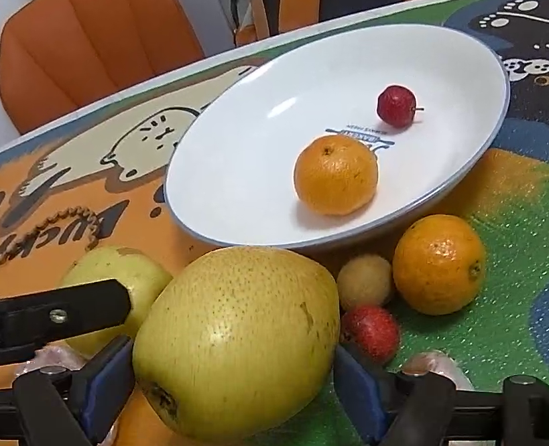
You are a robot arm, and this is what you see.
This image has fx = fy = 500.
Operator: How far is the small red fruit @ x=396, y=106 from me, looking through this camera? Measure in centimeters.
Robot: 28.0 centimeters
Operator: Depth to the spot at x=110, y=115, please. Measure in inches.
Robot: 21.8 inches
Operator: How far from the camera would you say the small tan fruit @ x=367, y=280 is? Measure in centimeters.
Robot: 20.4 centimeters
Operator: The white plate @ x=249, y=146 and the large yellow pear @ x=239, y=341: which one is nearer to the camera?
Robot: The large yellow pear
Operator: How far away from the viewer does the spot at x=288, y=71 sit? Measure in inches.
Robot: 13.7 inches
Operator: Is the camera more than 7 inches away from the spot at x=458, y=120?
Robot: Yep
